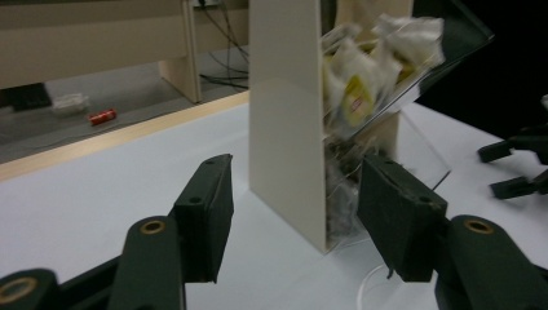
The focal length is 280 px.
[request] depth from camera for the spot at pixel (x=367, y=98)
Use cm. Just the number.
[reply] 19.5
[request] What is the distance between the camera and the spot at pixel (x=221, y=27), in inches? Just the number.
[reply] 64.9
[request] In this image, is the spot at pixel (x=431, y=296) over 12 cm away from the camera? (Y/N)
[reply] Y
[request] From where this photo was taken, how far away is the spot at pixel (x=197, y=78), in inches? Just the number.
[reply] 69.5
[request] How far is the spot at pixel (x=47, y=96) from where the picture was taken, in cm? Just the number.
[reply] 174.3
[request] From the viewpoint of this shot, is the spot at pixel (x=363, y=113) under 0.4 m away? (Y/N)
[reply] Y
